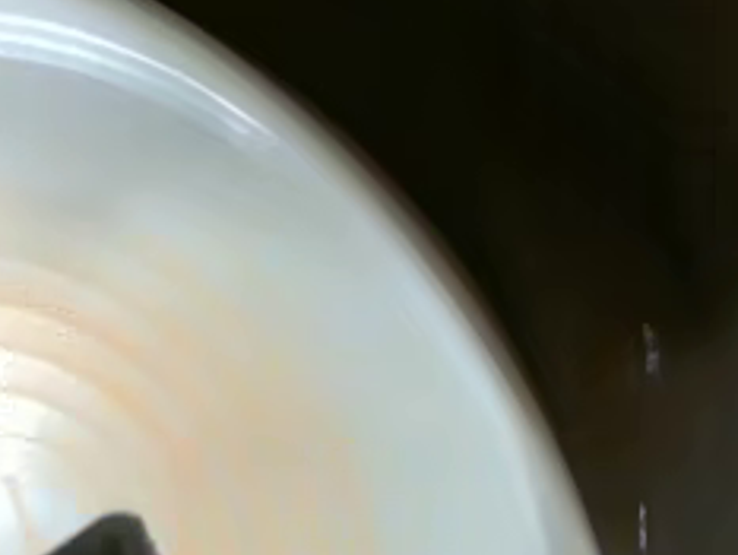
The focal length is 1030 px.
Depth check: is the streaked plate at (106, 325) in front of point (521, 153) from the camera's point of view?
no
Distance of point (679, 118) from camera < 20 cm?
yes
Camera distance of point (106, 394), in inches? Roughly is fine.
6 in
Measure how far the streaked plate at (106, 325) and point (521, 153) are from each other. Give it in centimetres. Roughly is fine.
6 cm
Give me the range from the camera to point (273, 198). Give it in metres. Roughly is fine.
0.13 m
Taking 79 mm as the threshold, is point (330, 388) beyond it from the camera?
yes
